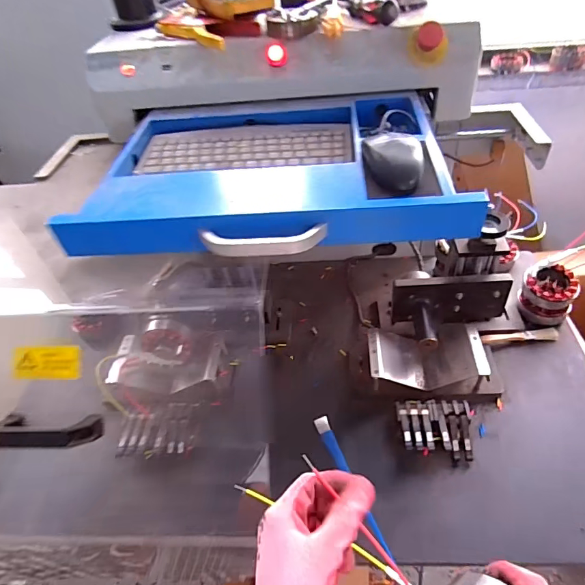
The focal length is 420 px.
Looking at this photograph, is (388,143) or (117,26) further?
(117,26)

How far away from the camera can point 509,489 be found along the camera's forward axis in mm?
562

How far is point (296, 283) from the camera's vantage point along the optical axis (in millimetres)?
896

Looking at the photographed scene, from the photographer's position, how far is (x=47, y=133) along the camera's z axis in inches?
76.55

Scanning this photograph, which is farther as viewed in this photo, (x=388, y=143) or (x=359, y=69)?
(x=359, y=69)

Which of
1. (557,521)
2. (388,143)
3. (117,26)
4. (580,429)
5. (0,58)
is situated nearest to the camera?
(388,143)

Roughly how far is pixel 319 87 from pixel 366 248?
0.374 meters

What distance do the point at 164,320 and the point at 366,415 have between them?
14.54 inches

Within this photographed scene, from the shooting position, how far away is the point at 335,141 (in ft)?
1.924

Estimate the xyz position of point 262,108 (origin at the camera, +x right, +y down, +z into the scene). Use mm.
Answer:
(-45, -285, 666)

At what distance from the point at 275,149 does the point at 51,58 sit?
6.072ft

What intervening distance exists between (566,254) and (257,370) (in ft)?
1.940

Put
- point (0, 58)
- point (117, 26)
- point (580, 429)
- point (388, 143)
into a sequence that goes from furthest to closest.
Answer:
1. point (0, 58)
2. point (117, 26)
3. point (580, 429)
4. point (388, 143)

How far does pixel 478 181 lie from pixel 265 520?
1456 mm

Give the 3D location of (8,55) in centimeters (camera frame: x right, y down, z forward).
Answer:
(-113.1, -94.6, 177.8)

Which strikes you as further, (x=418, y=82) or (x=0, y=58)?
(x=0, y=58)

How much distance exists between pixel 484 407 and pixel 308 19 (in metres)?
0.647

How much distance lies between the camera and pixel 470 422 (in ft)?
2.064

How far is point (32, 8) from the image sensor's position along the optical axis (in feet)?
5.801

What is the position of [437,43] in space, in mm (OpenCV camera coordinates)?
(202, -344, 583)

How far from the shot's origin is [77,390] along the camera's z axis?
0.861 m

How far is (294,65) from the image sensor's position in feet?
2.097

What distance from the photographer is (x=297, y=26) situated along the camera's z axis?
2.053 ft
